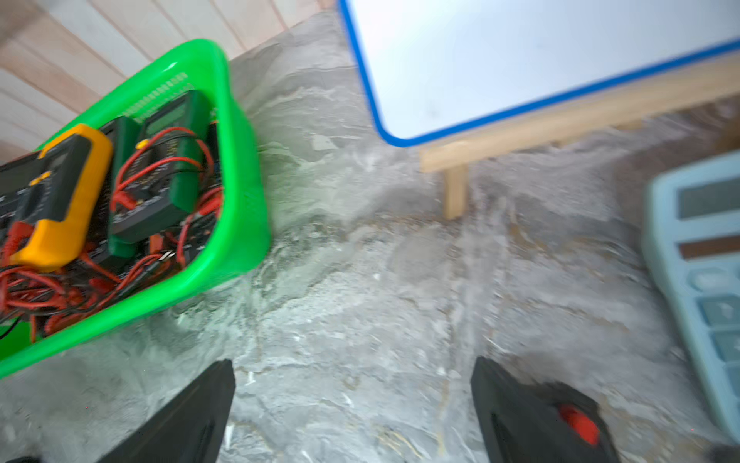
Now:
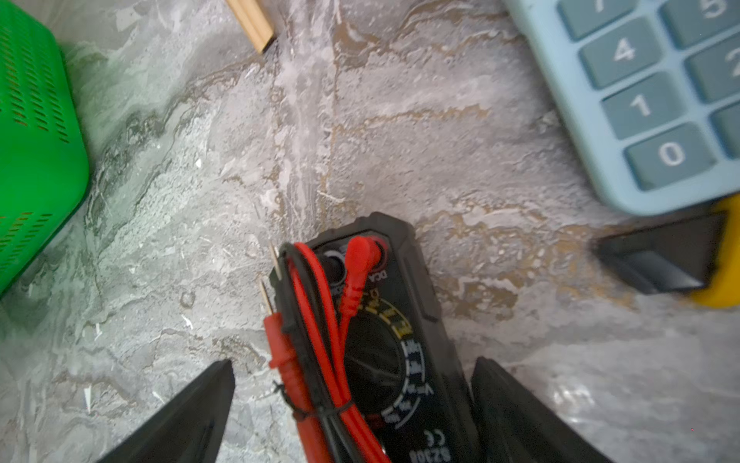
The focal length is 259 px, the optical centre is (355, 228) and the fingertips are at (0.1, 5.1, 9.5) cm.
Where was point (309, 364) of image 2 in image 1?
out of view
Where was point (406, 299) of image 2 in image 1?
out of view
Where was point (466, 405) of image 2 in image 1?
out of view
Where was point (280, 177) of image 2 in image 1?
[452, 314]
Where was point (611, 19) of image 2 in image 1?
[734, 323]
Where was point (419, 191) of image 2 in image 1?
[572, 367]
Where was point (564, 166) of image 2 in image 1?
[689, 391]
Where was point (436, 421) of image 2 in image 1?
out of view
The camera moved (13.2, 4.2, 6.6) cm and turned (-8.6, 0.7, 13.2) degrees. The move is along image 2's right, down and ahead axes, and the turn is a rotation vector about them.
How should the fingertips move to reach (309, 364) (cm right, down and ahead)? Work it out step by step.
Same point in image 1: out of view, so can't triangulate
Estimated depth ≈ 8.6 cm
Right of the camera ≈ -1.5 cm
Down from the camera ≈ 4.2 cm
Offset = (right, down, depth) − fingertips = (-1.5, 4.2, 8.6) − (0.1, 5.1, 9.5) = (-1.6, -0.9, -0.9) cm
Between the fingers? maybe
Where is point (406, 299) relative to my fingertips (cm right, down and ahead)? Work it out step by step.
Same point in image 1: out of view, so can't triangulate
Estimated depth ≈ 9.0 cm
Right of the camera ≈ 1.8 cm
Down from the camera ≈ 2.3 cm
Offset = (right, down, depth) − fingertips = (1.8, 2.3, 9.0) − (0.1, 5.1, 9.5) = (1.7, -2.8, -0.5) cm
Between the fingers? no
